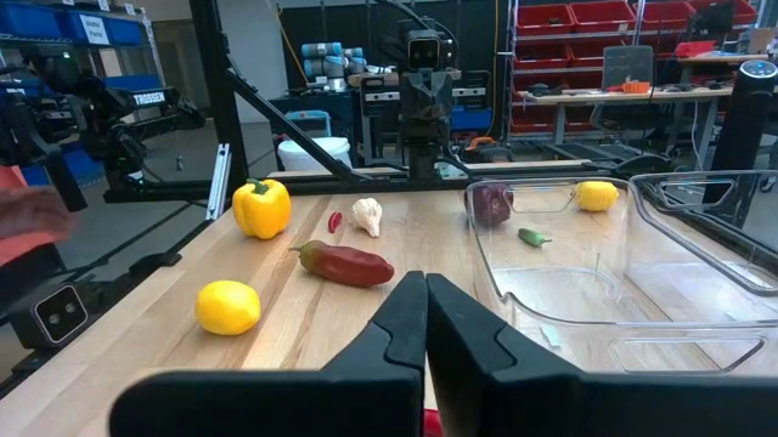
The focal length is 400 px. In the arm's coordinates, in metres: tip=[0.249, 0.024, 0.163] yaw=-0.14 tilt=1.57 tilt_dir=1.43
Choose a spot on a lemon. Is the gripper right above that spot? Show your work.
Lemon: at (227, 310)
Going straight down, the gripper lands: below the image
Error right in the image ≈ -0.172 m
Error up in the image ≈ 0.209 m
Image right, in the arm's axes = (cos(yaw), sin(yaw)) = (cos(-0.14), sin(-0.14)) = (0.990, -0.140)
Image up, in the arm's axes = (-sin(yaw), cos(yaw)) = (0.140, 0.990)
Move = error right × image right + error up × image up = -0.172 × (0.990, -0.140) + 0.209 × (0.140, 0.990) = (-0.141, 0.231) m
New position = tip + move = (0.249, 0.024) + (-0.141, 0.231) = (0.108, 0.255) m
Distance to move = √((-0.141)² + 0.231²) = 0.271 m
Lined up (within 0.02 m)? 0.271 ≥ 0.02, so no
